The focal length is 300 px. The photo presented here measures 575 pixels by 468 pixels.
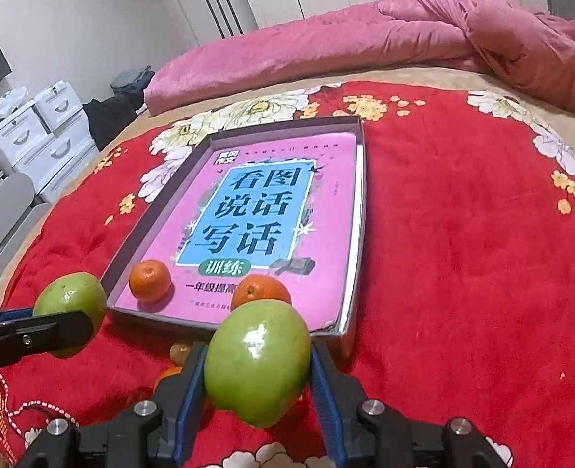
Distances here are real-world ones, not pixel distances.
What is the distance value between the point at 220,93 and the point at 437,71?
555 mm

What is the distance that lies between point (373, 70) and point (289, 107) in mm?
325

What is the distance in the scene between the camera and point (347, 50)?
0.625 metres

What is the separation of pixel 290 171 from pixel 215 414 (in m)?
0.271

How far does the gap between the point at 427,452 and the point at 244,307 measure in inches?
3.27

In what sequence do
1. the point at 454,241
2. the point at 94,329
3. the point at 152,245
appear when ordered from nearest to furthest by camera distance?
the point at 94,329
the point at 454,241
the point at 152,245

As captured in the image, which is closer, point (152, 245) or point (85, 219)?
point (152, 245)

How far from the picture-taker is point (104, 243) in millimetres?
351

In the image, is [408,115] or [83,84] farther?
[83,84]

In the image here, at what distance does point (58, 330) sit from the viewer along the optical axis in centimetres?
11.1

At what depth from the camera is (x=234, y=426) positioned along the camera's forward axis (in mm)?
164

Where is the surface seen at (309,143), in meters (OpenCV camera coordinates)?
(0.031, -0.121, 0.393)

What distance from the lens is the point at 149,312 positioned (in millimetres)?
241

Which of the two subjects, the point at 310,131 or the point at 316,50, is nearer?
the point at 310,131

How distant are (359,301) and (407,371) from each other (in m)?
0.060

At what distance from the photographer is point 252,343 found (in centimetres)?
9.5

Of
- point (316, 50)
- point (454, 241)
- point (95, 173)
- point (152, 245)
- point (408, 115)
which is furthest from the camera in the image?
point (316, 50)

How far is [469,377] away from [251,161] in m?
0.347

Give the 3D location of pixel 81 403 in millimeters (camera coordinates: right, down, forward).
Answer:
(-179, 143, 186)

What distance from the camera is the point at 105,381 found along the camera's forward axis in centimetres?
20.2

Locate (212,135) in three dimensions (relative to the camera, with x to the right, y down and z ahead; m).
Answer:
(-0.111, -0.152, 0.433)

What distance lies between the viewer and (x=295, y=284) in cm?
23.2

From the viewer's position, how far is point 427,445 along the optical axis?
6.0 centimetres
